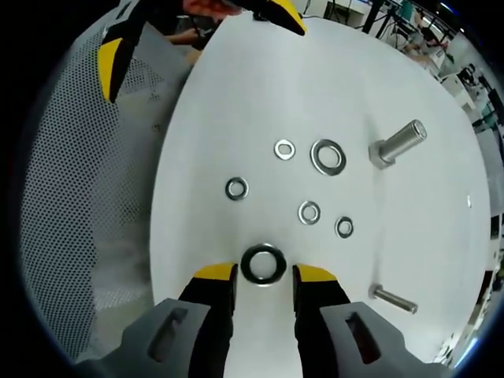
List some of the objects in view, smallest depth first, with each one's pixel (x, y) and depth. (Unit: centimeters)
1. metal washer: [246, 257], 12.7 cm
2. metal washer: [307, 204], 13.5 cm
3. metal washer: [314, 150], 14.4 cm

